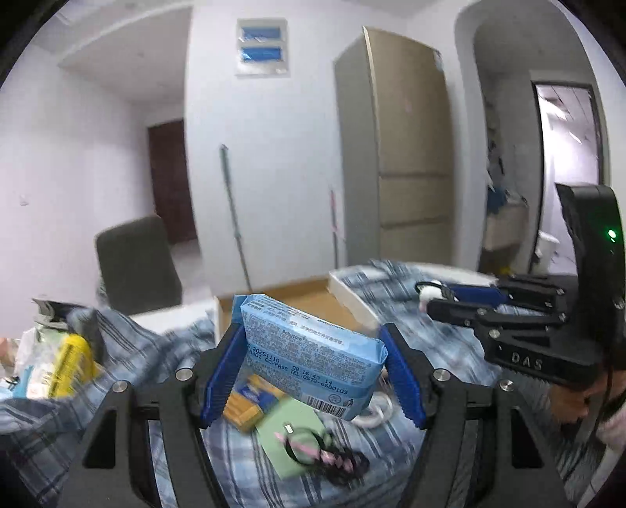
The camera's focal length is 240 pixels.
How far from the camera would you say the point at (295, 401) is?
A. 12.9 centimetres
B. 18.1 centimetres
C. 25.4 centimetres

C.

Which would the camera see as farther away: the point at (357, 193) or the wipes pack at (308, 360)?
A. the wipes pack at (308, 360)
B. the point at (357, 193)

B.

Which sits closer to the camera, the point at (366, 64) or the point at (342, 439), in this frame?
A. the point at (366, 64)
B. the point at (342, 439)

B.

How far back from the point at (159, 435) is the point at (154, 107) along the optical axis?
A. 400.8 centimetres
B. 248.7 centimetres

B.

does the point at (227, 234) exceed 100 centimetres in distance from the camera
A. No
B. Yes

B.

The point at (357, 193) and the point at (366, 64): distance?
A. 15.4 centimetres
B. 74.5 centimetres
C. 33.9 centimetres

B.

